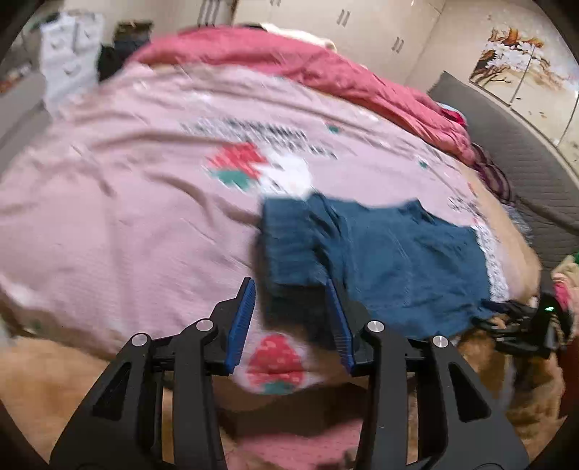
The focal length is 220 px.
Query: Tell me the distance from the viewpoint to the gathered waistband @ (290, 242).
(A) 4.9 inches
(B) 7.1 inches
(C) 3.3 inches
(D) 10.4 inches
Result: (B) 7.1 inches
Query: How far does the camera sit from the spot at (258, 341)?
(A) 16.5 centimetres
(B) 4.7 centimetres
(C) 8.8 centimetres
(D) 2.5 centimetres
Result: (A) 16.5 centimetres
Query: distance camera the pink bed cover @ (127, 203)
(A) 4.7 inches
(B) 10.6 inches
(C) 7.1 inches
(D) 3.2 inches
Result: (C) 7.1 inches
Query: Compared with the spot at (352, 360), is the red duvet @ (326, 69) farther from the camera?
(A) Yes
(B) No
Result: (A) Yes
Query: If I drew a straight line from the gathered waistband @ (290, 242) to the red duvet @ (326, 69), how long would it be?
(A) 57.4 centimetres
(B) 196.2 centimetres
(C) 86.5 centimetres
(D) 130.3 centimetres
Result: (C) 86.5 centimetres
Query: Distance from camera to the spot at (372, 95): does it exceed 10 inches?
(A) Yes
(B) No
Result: (A) Yes
